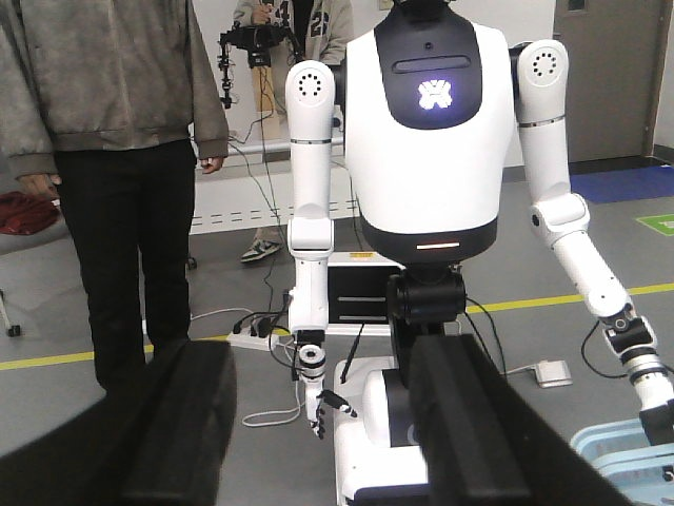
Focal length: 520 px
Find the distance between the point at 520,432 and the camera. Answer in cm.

8.9

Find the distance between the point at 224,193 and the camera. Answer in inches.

97.1

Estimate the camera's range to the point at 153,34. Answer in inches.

57.6

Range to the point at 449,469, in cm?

8.9

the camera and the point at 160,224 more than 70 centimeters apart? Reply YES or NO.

YES

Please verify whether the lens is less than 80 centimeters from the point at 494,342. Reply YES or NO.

NO

